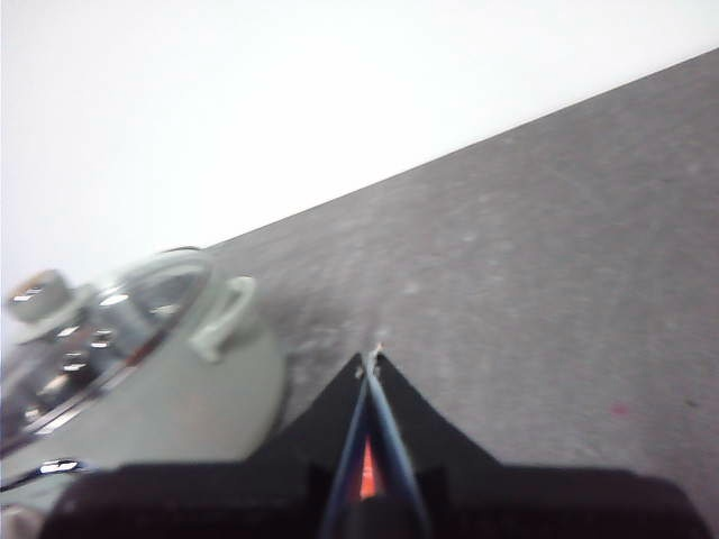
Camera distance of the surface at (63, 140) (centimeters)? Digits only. 88.9
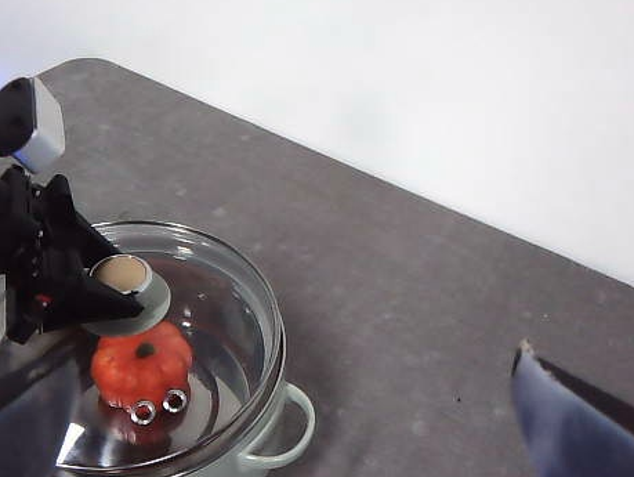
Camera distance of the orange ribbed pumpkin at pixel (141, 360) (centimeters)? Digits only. 50.3
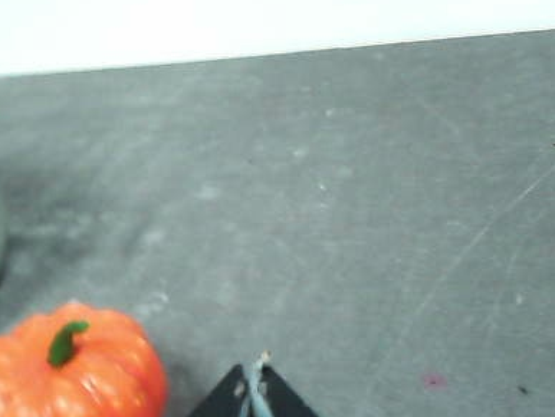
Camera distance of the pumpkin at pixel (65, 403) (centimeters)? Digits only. 23.8
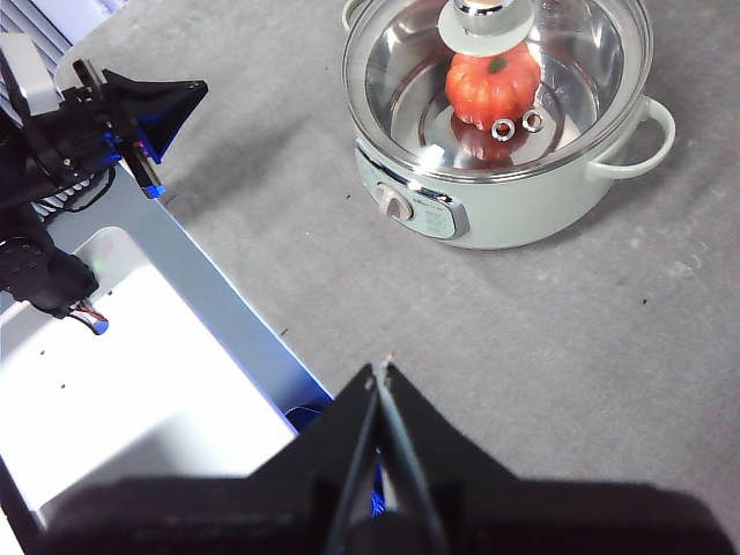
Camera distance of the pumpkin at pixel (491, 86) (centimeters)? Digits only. 45.0
